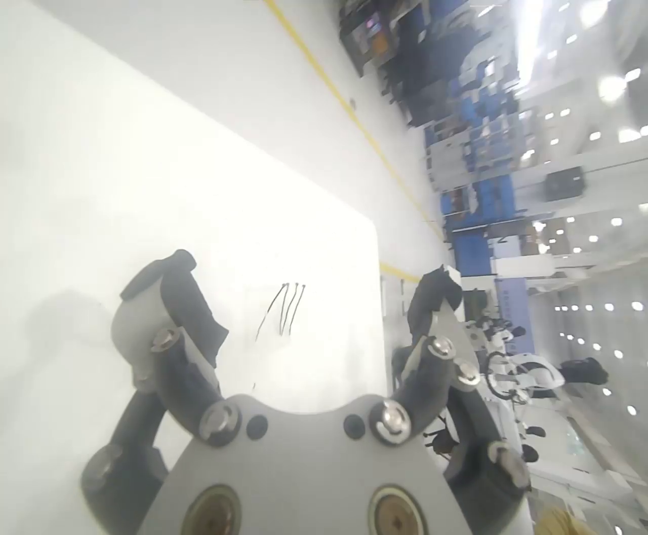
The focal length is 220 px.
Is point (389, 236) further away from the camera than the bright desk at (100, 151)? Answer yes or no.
yes
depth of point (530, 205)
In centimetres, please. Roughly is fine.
It's roughly 519cm from the lens.
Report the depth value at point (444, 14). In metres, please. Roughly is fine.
2.90m.
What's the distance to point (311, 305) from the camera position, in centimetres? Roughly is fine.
Somewhere near 46cm.
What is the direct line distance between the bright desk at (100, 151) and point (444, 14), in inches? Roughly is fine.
They're about 178in apart.
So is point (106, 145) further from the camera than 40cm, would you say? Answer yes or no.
no
